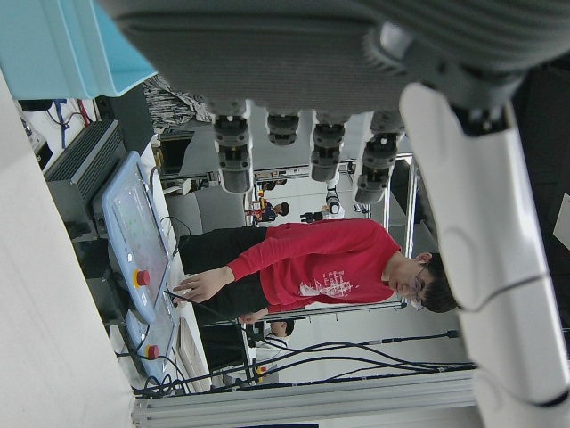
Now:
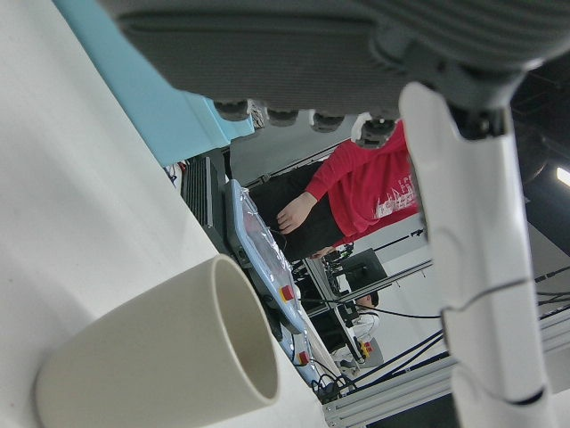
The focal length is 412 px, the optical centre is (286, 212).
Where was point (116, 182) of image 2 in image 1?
out of view
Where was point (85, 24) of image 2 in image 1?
out of view
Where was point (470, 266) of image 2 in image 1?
moved
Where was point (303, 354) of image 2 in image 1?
[153, 348]
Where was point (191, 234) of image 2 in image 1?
[17, 175]
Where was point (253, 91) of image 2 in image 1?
on the gripper
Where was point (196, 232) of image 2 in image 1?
[29, 177]
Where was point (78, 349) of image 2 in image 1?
out of view
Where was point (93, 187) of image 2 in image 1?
out of view
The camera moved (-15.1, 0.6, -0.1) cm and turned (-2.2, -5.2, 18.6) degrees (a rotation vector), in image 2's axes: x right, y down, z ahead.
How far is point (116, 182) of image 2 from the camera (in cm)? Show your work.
In image 1: out of view, so can't triangulate
Depth ≈ 37.6 cm
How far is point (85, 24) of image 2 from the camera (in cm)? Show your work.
In image 1: out of view, so can't triangulate
Depth ≈ 42.2 cm
